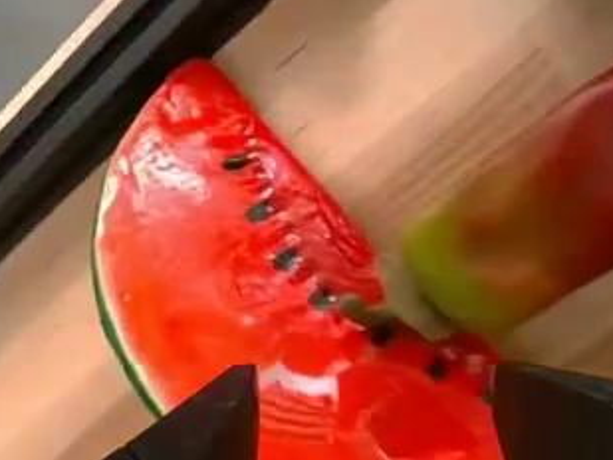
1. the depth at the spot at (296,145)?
The depth is 0.180 metres.
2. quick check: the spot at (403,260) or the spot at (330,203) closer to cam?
Looks like the spot at (403,260).
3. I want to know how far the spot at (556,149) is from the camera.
Maybe 0.123 metres.
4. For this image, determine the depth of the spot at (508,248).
That's 0.125 metres.
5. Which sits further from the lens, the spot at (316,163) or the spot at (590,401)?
The farther one is the spot at (316,163).
